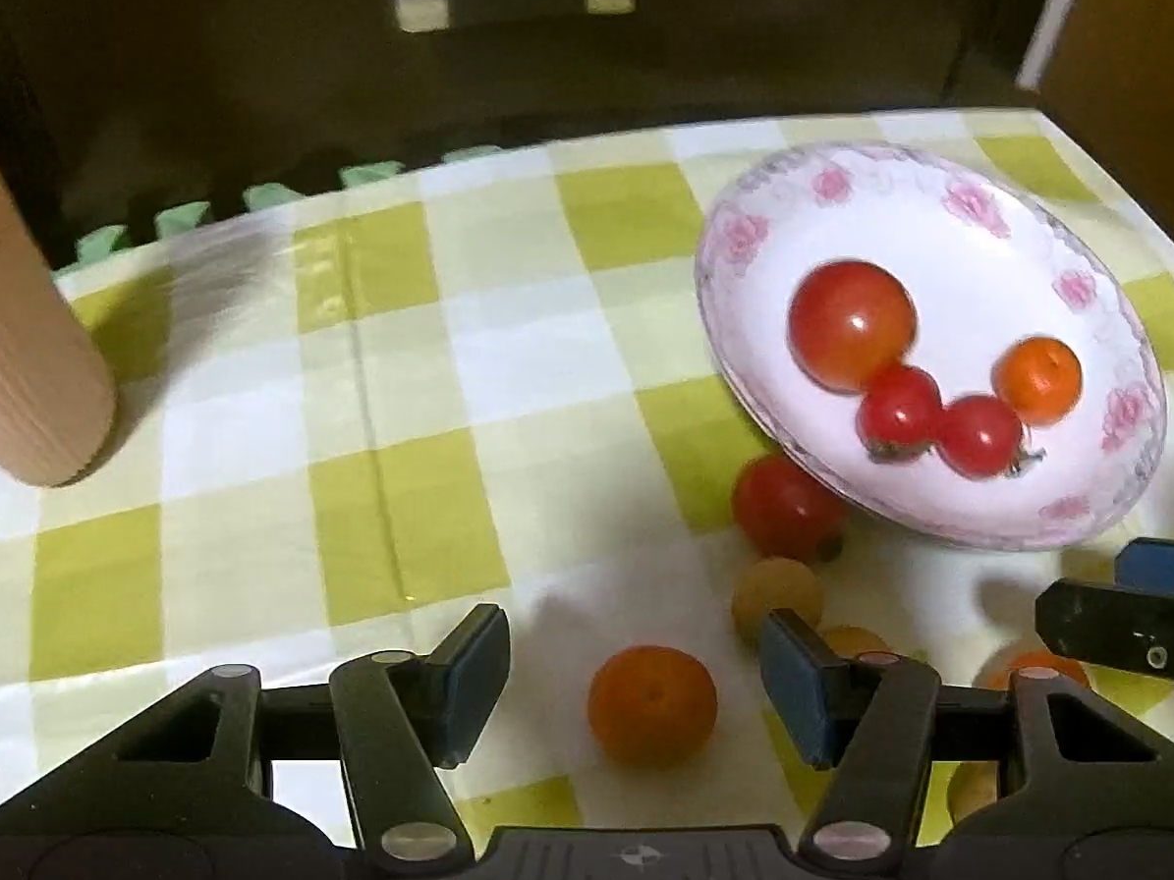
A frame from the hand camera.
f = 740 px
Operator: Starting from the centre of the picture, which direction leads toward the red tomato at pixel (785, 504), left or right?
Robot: right
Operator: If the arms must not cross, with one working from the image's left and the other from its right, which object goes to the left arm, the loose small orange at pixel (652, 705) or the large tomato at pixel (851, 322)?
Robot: the loose small orange
